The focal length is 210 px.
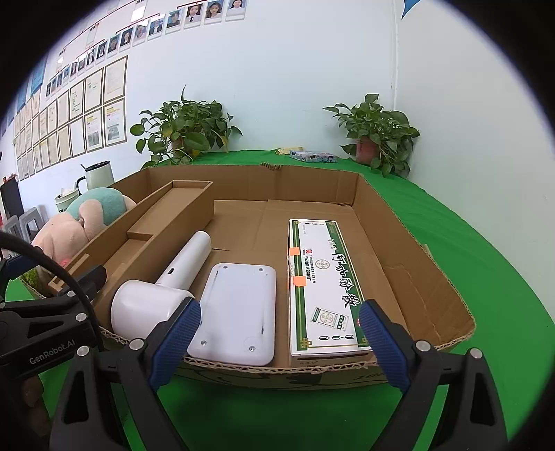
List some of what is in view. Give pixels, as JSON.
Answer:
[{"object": "green bench", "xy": [486, 250]}]

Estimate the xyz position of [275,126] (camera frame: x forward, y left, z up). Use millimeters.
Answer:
(1024, 29, 607)

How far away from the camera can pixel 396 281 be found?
0.23 metres

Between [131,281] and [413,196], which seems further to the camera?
[413,196]

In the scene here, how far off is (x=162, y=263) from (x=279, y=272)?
0.436ft

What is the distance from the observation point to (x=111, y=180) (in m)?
0.40

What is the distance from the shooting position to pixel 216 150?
1.03 m

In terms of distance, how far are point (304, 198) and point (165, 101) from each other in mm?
1120

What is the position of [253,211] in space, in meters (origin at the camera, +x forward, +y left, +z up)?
(0.387, 0.050, 0.052)

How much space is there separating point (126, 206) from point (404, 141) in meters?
1.04

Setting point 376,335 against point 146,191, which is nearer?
point 376,335

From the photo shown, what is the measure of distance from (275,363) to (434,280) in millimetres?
162

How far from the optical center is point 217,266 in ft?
0.71

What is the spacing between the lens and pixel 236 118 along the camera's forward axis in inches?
39.27

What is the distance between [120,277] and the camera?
0.13m

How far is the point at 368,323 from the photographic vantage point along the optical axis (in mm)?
95

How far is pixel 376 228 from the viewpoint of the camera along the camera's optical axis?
30.2 centimetres

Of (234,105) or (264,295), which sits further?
(234,105)
